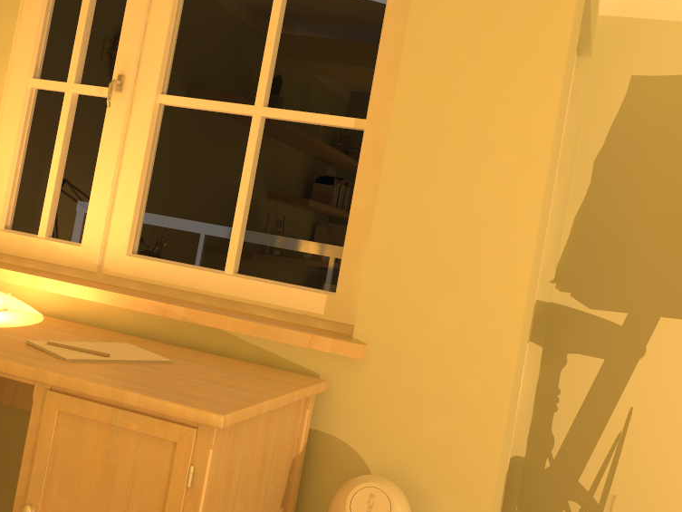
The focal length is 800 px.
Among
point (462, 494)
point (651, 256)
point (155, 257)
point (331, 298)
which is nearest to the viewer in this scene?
point (462, 494)

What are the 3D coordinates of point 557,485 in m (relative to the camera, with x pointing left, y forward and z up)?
(-0.92, 3.46, -0.97)

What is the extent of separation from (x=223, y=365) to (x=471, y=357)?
0.68m

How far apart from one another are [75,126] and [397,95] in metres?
1.20

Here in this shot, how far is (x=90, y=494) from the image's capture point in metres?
1.75

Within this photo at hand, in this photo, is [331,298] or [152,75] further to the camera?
[152,75]

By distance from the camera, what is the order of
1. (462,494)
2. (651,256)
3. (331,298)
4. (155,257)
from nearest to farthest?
(462,494) < (331,298) < (155,257) < (651,256)

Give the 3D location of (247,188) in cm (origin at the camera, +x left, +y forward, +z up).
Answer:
(30, 257, 22)

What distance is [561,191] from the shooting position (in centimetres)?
347

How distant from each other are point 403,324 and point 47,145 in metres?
1.46

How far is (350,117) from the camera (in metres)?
2.49

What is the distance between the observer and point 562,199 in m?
3.47

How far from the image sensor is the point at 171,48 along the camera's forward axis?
2.69 m

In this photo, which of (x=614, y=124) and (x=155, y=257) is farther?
(x=614, y=124)

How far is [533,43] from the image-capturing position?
7.16 ft

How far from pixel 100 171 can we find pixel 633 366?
2.28 metres

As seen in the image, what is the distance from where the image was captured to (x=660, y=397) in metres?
3.35

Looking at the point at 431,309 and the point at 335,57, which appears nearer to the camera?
the point at 431,309

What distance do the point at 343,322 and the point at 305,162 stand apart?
517 mm

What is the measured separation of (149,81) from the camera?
268cm

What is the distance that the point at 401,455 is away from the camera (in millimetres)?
2246

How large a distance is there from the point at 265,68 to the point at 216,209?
1.59 feet

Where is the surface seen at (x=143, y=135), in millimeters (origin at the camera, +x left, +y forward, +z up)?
(660, 2680, 403)
